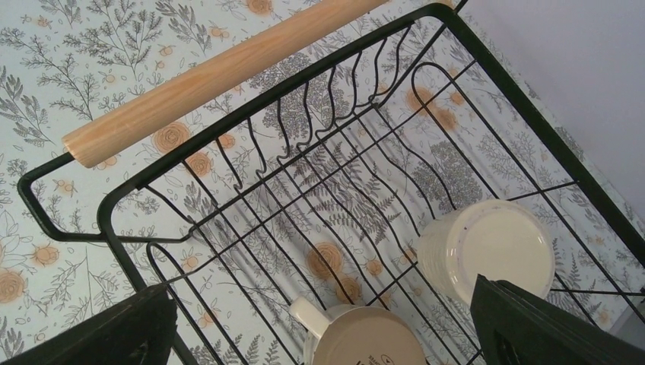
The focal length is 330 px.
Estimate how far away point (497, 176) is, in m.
0.423
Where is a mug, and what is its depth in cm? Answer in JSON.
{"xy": [487, 239], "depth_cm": 28.0}
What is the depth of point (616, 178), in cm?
44.4
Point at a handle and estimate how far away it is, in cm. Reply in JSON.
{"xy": [108, 134], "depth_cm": 15.4}
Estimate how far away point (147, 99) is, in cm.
16.1
